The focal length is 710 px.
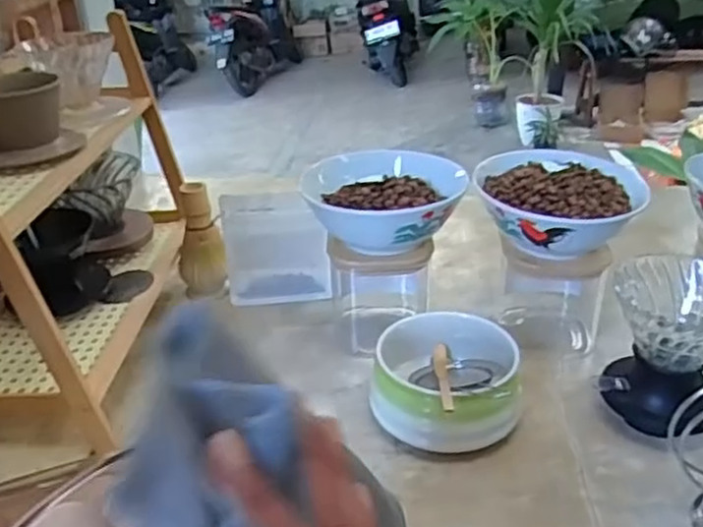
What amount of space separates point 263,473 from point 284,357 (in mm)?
472

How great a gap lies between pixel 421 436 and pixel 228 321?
279 millimetres

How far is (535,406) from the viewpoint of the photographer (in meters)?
0.638

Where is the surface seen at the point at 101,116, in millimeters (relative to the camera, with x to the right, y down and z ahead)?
(-256, -151, 732)

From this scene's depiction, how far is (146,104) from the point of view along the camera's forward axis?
2.635 ft

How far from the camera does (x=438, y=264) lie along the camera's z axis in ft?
3.001

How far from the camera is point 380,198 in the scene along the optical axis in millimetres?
647

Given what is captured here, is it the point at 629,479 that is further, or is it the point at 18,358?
the point at 18,358

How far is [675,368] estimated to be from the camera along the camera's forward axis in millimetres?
576

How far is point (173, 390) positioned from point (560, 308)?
0.600 m

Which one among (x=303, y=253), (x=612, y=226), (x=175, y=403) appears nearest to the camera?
(x=175, y=403)

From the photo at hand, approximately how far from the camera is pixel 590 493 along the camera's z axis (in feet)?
1.816

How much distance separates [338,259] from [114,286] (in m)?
0.239

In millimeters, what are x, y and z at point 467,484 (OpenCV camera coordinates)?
(93, 176, 567)

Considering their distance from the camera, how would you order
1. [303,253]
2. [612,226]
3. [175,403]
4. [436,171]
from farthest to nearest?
[303,253] → [436,171] → [612,226] → [175,403]

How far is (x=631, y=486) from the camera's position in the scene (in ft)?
1.840

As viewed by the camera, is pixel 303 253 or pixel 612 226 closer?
pixel 612 226

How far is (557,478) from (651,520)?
0.072 meters

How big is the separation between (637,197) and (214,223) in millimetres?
438

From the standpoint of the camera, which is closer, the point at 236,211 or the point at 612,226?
the point at 612,226

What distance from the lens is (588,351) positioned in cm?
73.1

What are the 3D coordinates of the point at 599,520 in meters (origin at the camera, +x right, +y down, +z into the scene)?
(0.185, 0.192, 0.530)

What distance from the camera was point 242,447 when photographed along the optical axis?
25.2 cm
